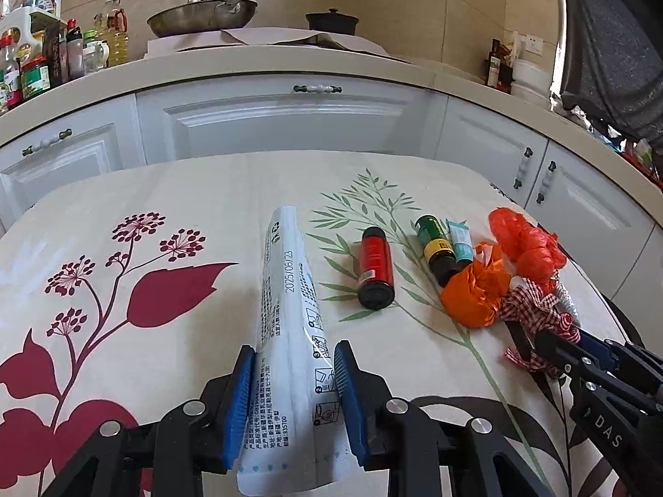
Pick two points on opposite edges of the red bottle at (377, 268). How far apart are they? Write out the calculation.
True span ≈ 2.0 cm
Opposite edges: (360, 268), (392, 268)
Apparent span = 392 - 360 = 32 px
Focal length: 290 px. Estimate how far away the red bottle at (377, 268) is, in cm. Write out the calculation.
Distance from the camera = focal length × true span / apparent span = 290 × 2.0 / 32 = 18.1 cm
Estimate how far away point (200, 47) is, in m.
0.41
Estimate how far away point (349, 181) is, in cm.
32.2
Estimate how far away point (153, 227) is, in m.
0.24
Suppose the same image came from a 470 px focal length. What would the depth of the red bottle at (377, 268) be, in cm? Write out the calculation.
Distance from the camera = focal length × true span / apparent span = 470 × 2.0 / 32 = 29.4 cm
